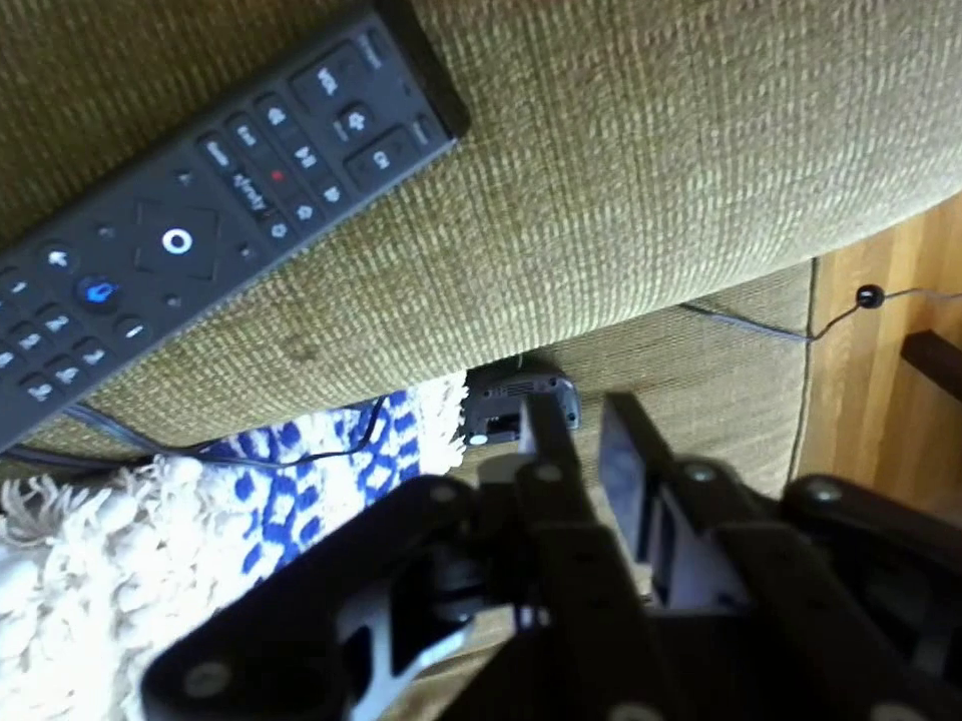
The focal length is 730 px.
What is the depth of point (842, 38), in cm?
22.0
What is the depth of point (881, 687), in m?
0.072
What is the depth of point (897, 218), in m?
0.303
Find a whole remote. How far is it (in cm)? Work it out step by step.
Position in the image: (342, 118)
Opposite edges: (115, 171), (209, 309)
Span in the image = sqrt((209 - 115)^2 + (309 - 171)^2) = 167 px
Real span ≈ 4.3 cm
Depth = focal length * real span / span in the image = 730 * 4.3 / 167 = 18.8 cm
